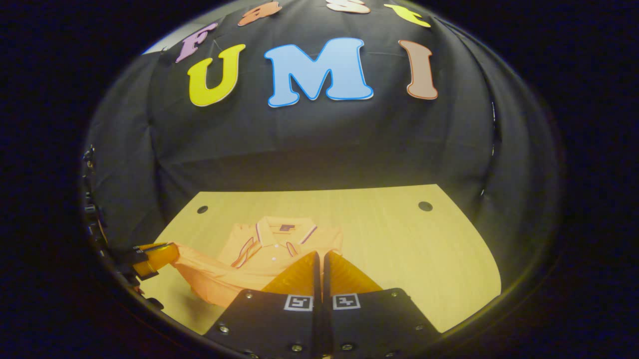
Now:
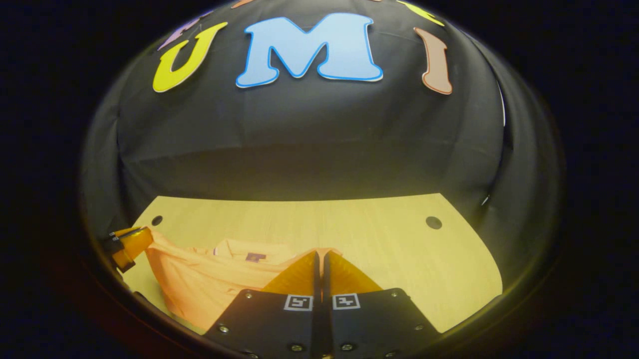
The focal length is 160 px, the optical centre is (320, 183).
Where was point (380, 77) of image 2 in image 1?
[371, 94]
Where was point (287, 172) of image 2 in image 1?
[310, 168]
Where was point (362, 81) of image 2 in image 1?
[358, 99]
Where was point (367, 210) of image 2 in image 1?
[369, 195]
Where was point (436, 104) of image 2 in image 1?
[424, 108]
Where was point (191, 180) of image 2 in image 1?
[233, 176]
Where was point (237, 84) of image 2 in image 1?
[269, 104]
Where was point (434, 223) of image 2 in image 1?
[425, 205]
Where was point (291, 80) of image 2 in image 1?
[308, 101]
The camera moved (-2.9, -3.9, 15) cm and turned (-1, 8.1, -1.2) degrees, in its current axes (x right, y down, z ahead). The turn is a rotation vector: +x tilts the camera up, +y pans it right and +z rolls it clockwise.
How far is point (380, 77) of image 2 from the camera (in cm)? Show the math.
In image 1: (371, 94)
Lens distortion: too large to triangulate
Depth ≈ 28.4 cm
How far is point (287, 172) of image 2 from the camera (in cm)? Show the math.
In image 1: (310, 168)
Lens distortion: small
With the camera's turn undone = (310, 168) rotated by (1, -8.1, 1.2) degrees = (287, 164)
Disparity in y = 164 - 172 = -8 px, too small to triangulate
Depth ≈ 39.8 cm
